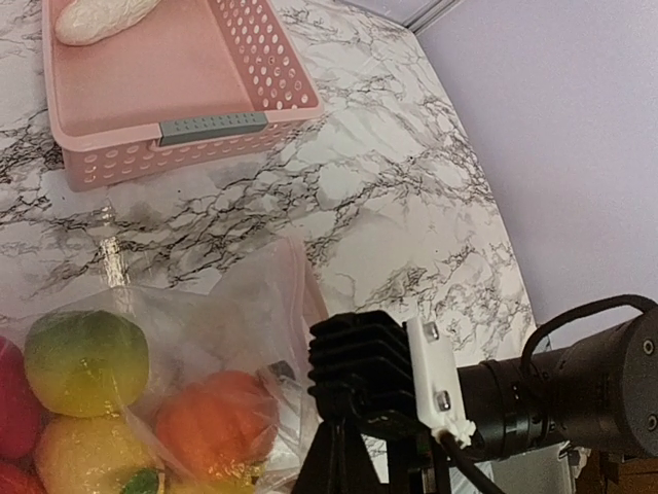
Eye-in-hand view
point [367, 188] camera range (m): 0.402
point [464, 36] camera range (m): 0.617
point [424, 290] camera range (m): 0.412
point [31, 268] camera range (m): 0.178
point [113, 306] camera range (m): 0.210
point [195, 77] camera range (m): 0.297
